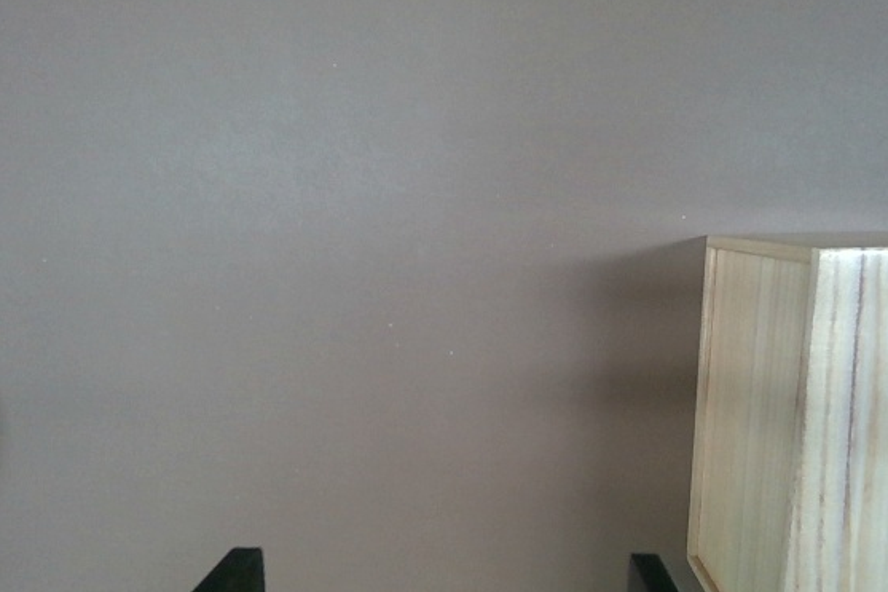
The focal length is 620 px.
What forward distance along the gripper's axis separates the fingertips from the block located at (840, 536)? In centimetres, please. 26.2cm forward.
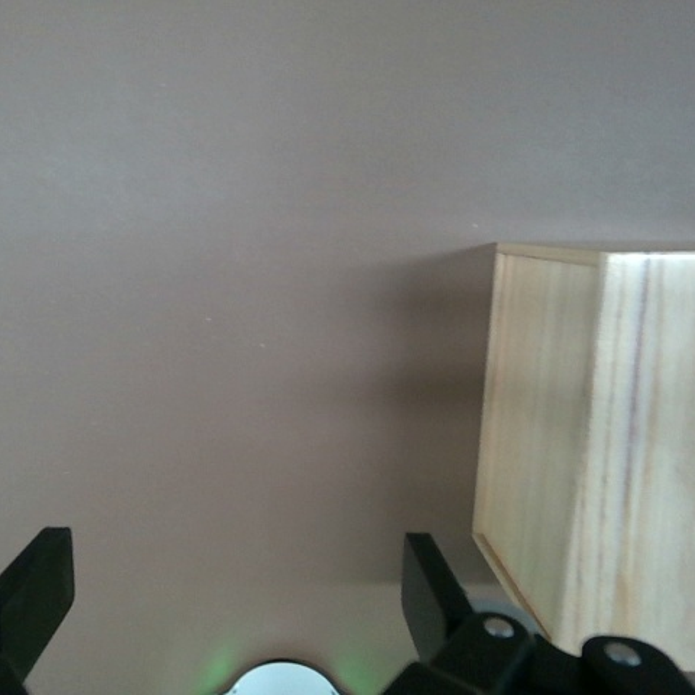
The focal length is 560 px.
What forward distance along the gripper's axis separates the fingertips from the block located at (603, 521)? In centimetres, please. 26.3cm forward.
